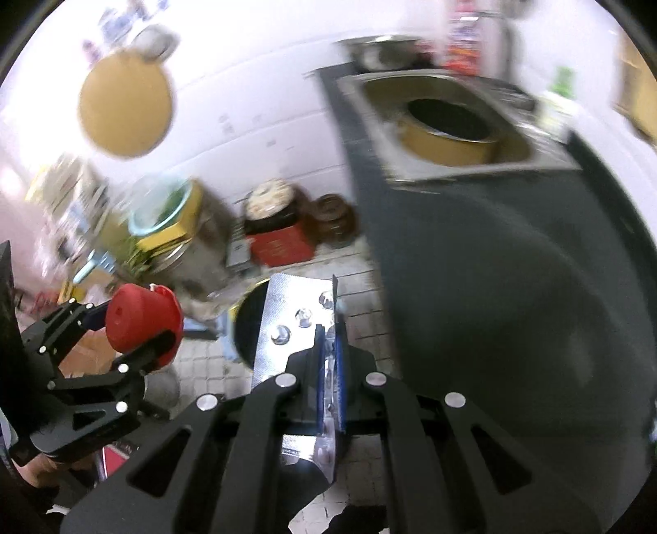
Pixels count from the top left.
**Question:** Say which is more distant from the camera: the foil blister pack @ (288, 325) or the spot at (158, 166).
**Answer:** The spot at (158, 166).

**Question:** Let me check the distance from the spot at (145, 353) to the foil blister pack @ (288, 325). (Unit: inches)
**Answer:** About 4.2 in.

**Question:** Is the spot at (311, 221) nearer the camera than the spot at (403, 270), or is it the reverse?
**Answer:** The spot at (403, 270).

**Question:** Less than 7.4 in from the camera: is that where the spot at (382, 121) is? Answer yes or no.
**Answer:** No.

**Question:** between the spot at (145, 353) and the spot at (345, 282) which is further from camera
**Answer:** The spot at (345, 282).

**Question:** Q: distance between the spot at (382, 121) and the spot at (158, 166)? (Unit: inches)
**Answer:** About 40.6 in.

